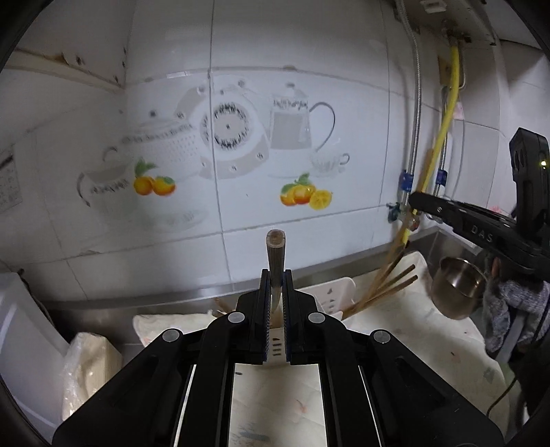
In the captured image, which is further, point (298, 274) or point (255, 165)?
point (298, 274)

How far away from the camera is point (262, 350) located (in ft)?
0.218

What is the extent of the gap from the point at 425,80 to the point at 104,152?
65.9cm

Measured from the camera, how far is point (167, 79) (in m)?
0.208

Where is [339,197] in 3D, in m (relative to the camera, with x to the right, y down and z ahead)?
(0.116, -0.045, 0.382)

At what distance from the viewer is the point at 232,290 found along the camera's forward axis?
36.6 centimetres

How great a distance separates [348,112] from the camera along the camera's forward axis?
12.30 inches

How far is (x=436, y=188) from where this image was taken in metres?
0.426

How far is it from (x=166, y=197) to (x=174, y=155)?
6.3cm

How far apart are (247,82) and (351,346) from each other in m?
0.309

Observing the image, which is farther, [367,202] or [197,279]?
[367,202]

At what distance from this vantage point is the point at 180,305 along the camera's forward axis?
1.085 feet

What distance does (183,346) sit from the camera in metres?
0.063

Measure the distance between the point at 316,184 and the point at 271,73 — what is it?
19.7 cm

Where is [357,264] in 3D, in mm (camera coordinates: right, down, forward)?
(181, 96, 447)

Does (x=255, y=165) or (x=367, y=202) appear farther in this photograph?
(x=367, y=202)

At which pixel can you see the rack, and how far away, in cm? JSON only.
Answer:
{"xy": [332, 296], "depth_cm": 35.4}

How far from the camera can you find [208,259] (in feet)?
1.138
